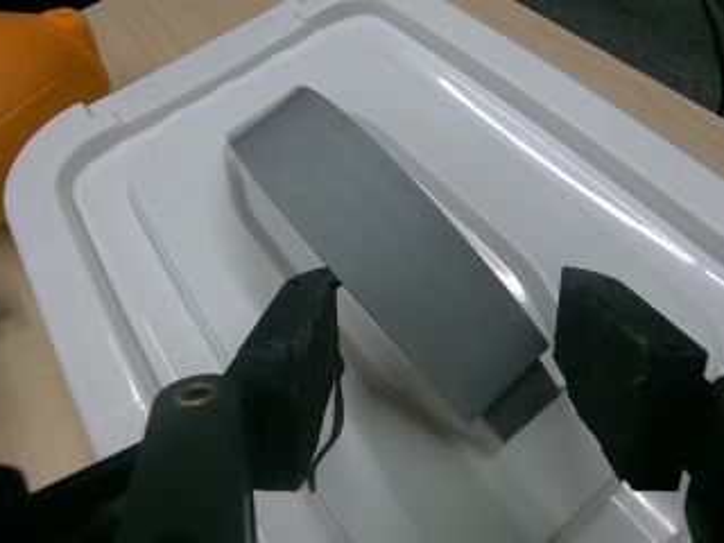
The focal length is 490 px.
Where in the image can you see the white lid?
(652, 227)

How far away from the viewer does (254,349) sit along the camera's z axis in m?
0.07

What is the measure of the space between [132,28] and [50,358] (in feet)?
1.00

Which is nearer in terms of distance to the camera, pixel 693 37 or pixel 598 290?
pixel 598 290

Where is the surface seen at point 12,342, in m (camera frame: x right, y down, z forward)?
(-0.204, 0.042, 0.305)

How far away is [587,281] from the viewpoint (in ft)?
0.28

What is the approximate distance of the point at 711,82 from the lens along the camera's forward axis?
111.3 centimetres

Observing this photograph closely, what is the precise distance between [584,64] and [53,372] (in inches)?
15.60

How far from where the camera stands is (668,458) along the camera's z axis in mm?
70

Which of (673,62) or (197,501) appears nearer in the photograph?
(197,501)

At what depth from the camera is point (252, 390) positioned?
7.2cm

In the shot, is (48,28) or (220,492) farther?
(48,28)

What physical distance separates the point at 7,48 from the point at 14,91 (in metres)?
0.03

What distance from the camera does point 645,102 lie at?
0.32 metres

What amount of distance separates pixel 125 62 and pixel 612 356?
0.46m

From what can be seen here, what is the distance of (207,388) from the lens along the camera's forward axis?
70 mm

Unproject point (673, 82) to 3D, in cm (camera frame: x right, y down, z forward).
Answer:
(76.2, -46.3, 113.3)

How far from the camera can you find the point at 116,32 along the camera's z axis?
447 mm
